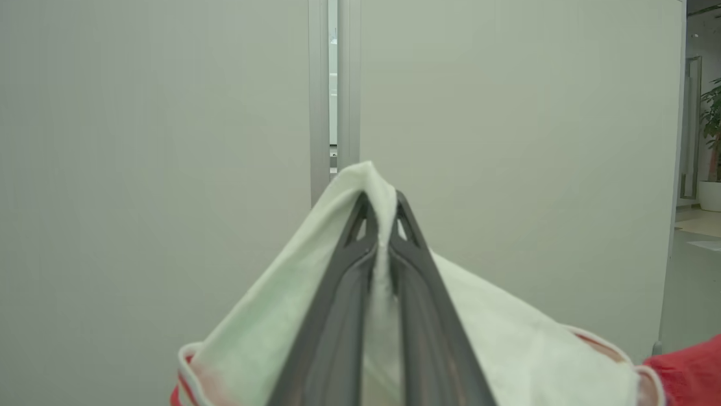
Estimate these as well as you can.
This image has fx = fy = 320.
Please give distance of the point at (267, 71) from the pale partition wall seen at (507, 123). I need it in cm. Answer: 46.8 cm
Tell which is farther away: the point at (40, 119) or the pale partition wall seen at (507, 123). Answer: the pale partition wall seen at (507, 123)
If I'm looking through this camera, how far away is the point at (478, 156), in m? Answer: 0.611 m
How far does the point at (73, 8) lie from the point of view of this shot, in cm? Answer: 37.5 cm
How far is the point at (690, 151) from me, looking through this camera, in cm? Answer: 339.9 cm
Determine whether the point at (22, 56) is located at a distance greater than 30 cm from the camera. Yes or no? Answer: yes
